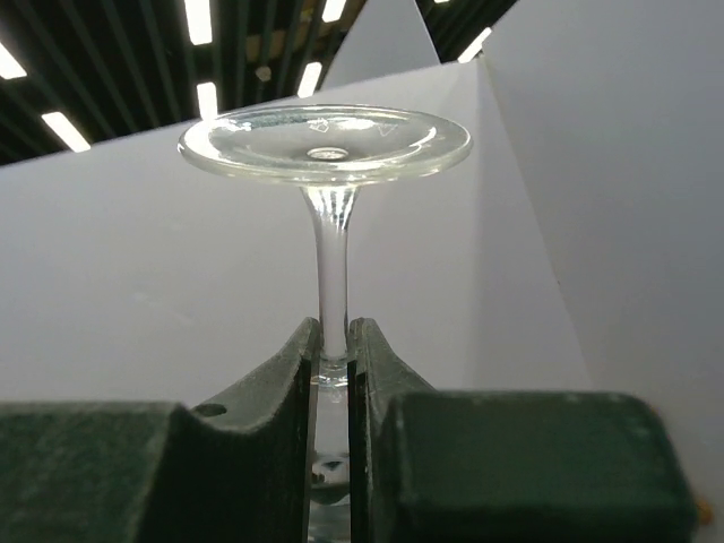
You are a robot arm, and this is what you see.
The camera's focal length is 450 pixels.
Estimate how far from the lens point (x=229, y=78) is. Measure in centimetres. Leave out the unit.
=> 299.1
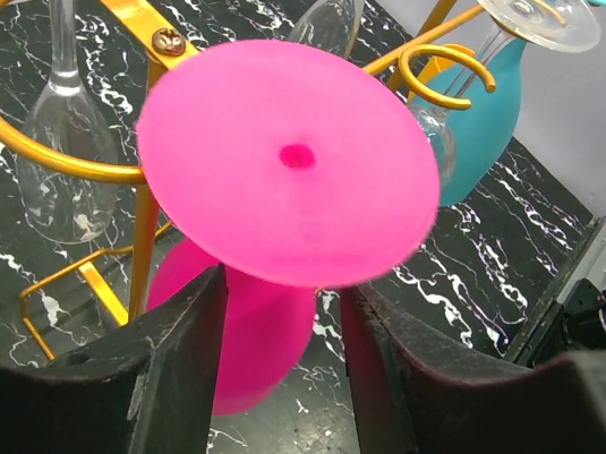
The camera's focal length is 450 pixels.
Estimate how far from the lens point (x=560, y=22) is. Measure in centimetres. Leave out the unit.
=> 19.7
